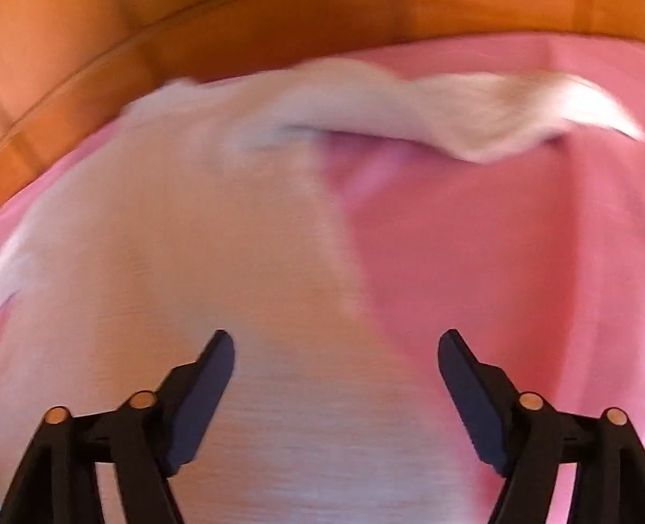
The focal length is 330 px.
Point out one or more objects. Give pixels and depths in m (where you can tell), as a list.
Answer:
- rumpled sleeve (495, 118): 0.218 m
- garment (174, 268)

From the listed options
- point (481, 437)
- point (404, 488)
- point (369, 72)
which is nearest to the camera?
point (481, 437)

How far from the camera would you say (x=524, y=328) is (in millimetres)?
153

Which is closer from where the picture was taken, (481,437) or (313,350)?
(481,437)

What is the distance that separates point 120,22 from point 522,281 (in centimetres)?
59.1

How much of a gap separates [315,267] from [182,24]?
0.43 m

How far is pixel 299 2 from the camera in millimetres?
350

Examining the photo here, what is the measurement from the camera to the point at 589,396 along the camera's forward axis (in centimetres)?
12.3

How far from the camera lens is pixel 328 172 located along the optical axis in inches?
9.18

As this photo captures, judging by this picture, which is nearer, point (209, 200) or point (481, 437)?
point (481, 437)

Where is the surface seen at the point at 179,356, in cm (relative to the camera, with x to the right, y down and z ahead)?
(-8.7, 5.8, 18.3)

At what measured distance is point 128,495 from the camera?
0.04 metres

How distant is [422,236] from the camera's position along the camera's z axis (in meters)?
0.20

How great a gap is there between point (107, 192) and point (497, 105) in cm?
35.9

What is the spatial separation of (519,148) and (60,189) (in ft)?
1.61

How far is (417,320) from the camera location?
0.17 metres

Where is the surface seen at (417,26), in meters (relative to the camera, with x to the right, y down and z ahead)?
(0.140, -0.348, 0.384)

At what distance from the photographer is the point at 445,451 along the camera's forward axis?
132 millimetres
